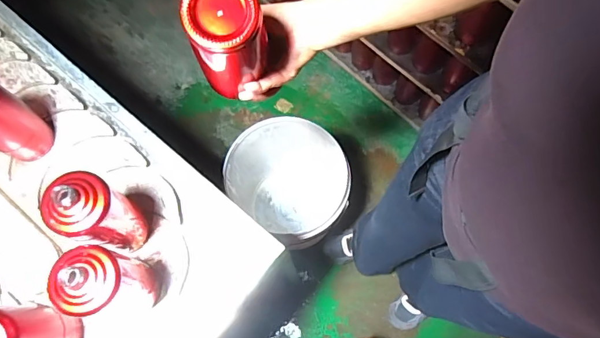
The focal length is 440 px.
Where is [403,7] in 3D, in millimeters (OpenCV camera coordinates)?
(110, -167, 463)

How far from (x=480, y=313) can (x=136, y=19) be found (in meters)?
1.564

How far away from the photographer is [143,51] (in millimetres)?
1720

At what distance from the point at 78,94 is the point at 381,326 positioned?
3.501 feet

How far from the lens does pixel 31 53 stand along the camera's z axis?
2.759 ft

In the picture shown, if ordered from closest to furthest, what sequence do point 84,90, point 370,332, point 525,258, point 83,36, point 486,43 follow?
1. point 525,258
2. point 84,90
3. point 486,43
4. point 370,332
5. point 83,36

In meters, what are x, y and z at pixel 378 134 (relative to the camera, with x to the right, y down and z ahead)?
(0.276, -0.116, 1.504)

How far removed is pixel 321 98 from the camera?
1.517m

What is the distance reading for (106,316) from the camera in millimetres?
1201

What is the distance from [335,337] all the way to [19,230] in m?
0.940

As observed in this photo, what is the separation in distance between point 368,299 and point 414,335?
7.05 inches

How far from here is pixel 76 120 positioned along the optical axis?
2.560 ft

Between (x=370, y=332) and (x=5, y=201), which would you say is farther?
(x=370, y=332)

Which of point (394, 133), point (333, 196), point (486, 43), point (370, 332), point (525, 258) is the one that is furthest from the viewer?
point (394, 133)

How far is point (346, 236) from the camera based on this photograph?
1313 millimetres

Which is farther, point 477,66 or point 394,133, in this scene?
point 394,133

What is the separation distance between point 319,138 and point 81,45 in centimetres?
108.6

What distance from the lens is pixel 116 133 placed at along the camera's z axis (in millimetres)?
781

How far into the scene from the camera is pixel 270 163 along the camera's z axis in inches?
54.87

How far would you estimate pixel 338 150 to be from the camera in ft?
3.658

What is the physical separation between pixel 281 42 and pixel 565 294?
396 mm

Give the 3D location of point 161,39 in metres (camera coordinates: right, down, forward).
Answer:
(-0.513, -0.481, 1.693)
